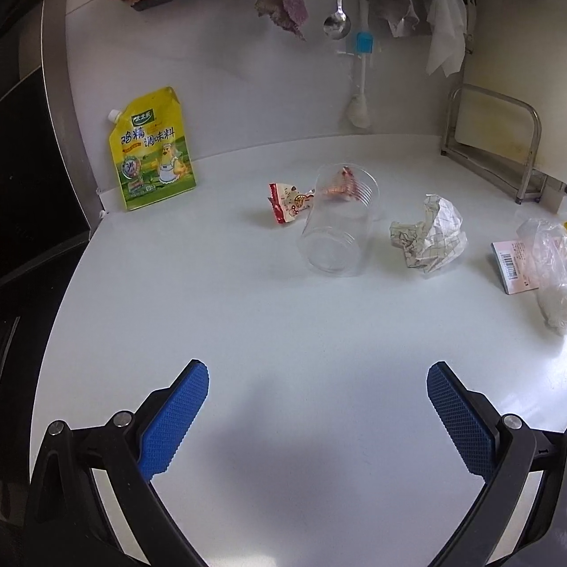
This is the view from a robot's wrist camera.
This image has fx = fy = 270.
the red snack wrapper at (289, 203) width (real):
1.6 in
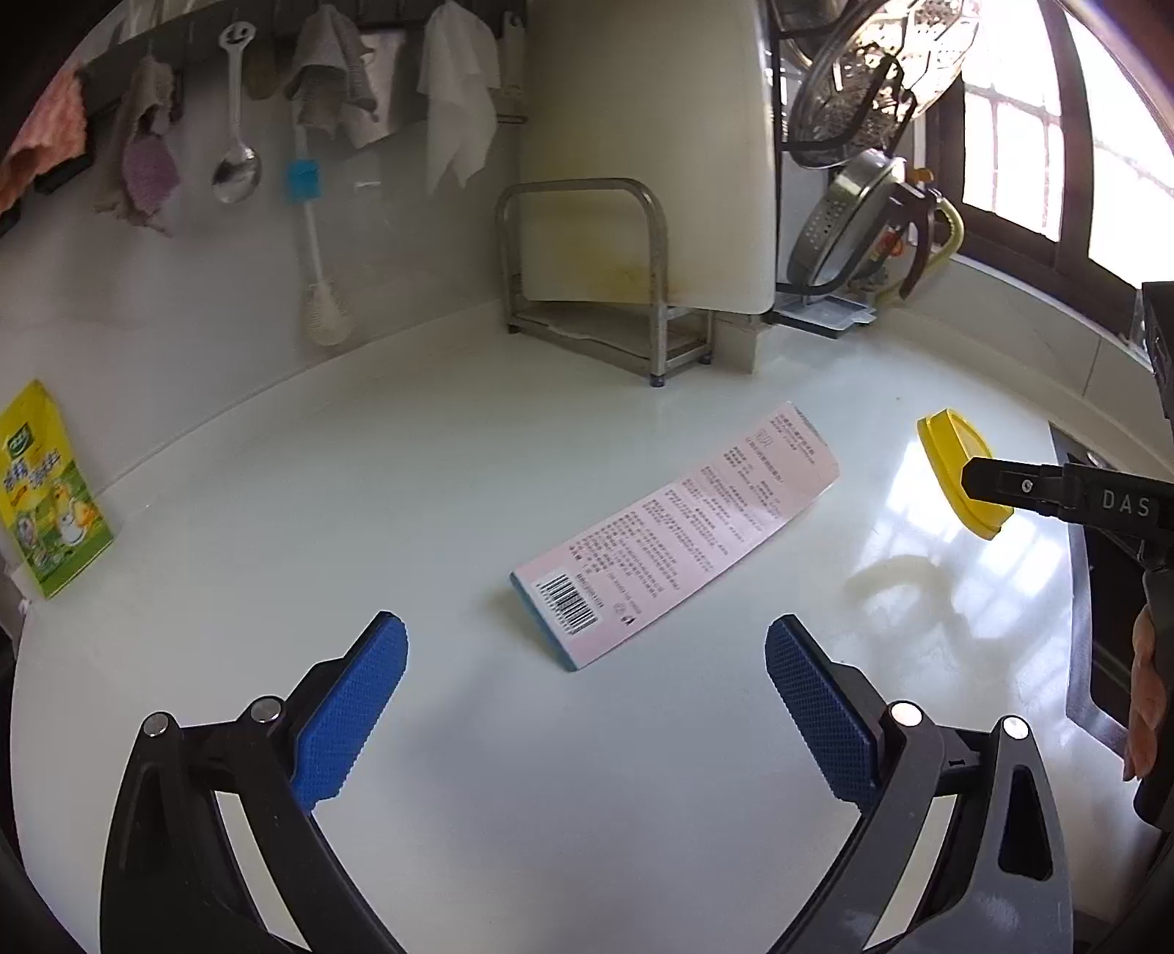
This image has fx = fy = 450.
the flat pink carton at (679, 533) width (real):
2.0 in
